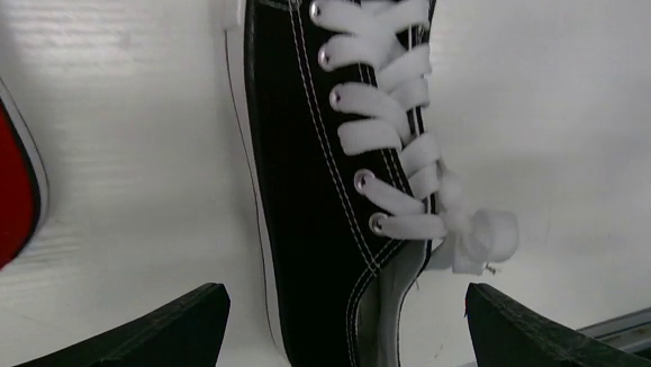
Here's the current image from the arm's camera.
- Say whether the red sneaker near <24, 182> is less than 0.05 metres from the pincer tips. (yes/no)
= No.
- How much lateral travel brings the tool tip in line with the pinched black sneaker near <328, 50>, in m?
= left by 0.007
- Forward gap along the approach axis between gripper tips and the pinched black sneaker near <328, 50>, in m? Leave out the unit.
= 0.076
